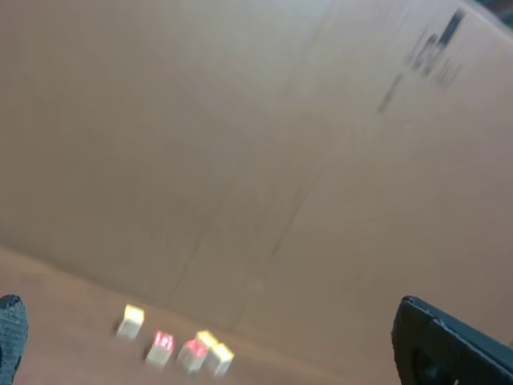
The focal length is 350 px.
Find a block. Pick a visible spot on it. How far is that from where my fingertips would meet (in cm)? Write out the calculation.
Where the fingertips would meet: pixel (201, 315), depth ~ 9.5 cm
Block: pixel (133, 320), depth ~ 52.0 cm
Forward = object depth - fingertip depth = 52.0 - 9.5 = 42.5 cm
Right of the fingertips ~ -10.6 cm
Down from the fingertips ~ 15.8 cm
Straight-line distance = sqrt(forward**2 + right**2 + down**2) = sqrt(42.5**2 + (-10.6)**2 + 15.8**2) = 46.6 cm
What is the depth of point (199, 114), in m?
0.612
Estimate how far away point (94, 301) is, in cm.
57.9
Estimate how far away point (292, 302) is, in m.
0.719
